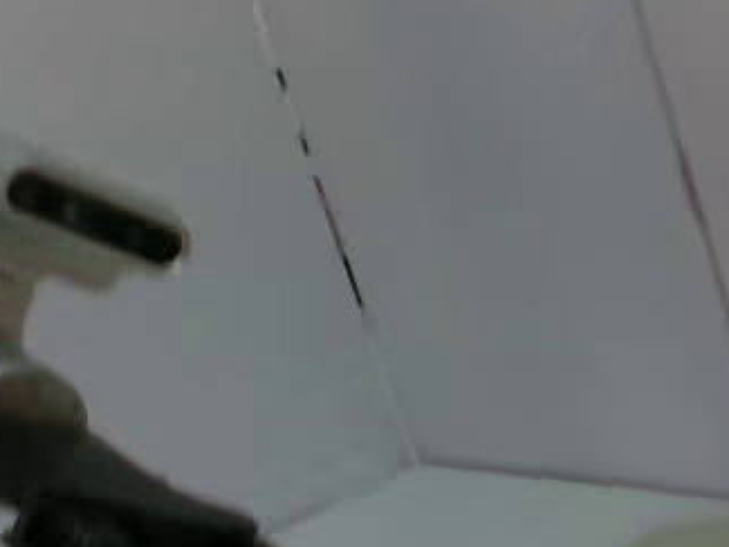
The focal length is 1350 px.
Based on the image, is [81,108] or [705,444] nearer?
[705,444]

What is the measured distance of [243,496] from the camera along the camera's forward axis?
1072 mm

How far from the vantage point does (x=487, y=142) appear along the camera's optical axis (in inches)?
35.35

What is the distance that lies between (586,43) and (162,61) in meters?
0.38

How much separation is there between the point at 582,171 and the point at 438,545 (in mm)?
279

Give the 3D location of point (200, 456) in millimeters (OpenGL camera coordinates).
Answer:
(-127, -142, -1057)

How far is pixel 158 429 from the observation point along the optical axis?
3.413 ft

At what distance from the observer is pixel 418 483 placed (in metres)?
1.09

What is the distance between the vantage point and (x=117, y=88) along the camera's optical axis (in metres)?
1.03

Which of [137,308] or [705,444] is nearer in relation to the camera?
[705,444]

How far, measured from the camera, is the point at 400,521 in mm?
1004

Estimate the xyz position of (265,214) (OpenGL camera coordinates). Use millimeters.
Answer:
(-78, 47, -1084)

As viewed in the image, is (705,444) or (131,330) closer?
(705,444)

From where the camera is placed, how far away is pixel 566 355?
2.986 feet

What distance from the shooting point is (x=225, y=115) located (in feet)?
3.50

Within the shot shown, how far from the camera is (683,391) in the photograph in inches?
32.39

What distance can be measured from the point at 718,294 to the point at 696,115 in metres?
0.10

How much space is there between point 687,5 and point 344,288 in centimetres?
46.9

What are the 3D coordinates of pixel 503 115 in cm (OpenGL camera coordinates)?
(9.0, 10.2, -87.4)

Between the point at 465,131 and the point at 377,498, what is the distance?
329mm

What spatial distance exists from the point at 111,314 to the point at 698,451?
0.45m
